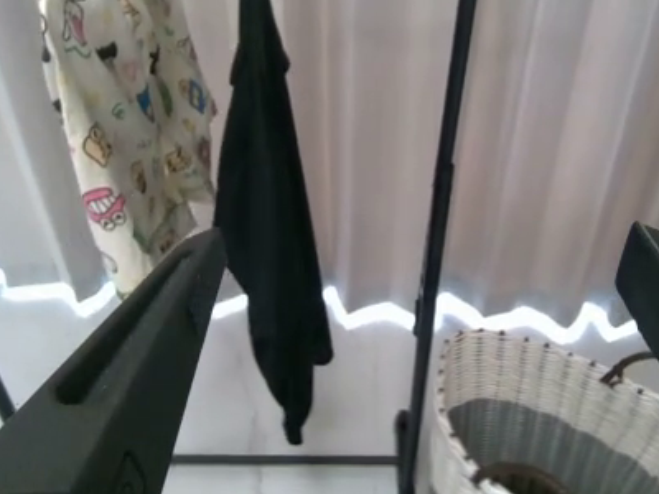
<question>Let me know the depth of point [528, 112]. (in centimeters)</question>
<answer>106.6</answer>
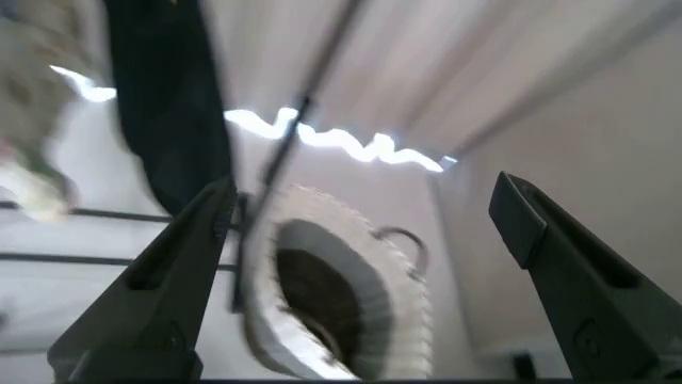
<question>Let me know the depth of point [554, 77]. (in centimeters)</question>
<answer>116.3</answer>
